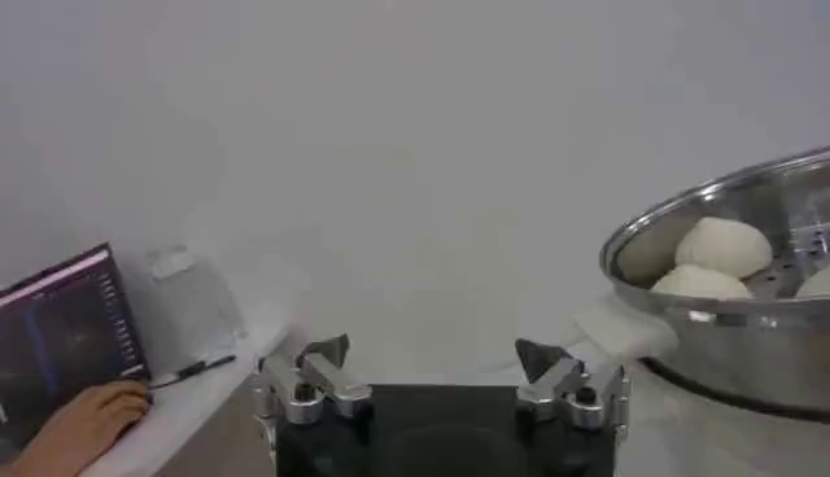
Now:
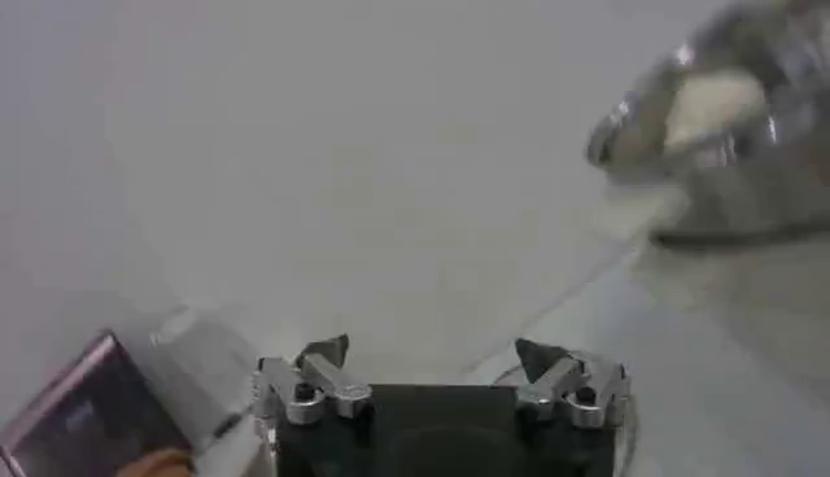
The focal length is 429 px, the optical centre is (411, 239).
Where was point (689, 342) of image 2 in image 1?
[633, 439]
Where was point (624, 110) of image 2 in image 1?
[644, 222]
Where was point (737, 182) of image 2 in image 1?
[717, 343]
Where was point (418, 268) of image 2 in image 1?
[413, 285]
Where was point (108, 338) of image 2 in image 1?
[103, 252]
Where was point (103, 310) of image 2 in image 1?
[108, 226]
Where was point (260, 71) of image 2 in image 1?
[328, 60]
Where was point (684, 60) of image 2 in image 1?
[708, 197]
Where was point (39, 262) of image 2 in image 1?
[63, 163]
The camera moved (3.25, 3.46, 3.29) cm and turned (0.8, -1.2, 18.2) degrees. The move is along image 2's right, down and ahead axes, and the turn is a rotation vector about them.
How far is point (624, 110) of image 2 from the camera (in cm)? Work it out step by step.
Same point in image 1: (644, 222)
Lens distortion: small
With the camera's turn undone = (644, 222) rotated by (-0.8, 1.2, -18.2) degrees = (639, 154)
Disparity in y = 154 − 110 = 44 px
Pixels from centre = 154 − 239 = -85 px
Depth = (focal length × move down − pixels from centre × move ahead) / disparity = (429 × 3.46 − (-85) × 3.29) / 44 = (1484.34 − (-279.65)) / 44 = 1763.99 / 44 = 40.1 cm
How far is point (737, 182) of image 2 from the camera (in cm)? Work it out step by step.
Same point in image 1: (717, 343)
Lens distortion: small
With the camera's turn undone = (717, 343) rotated by (-0.8, 1.2, -18.2) degrees = (750, 247)
Disparity in y = 247 − 182 = 65 px
Pixels from centre = 247 − 239 = 8 px
Depth = (focal length × move down − pixels from centre × move ahead) / disparity = (429 × 3.46 − 8 × 3.29) / 65 = (1484.34 − 26.32) / 65 = 1458.02 / 65 = 22.4 cm
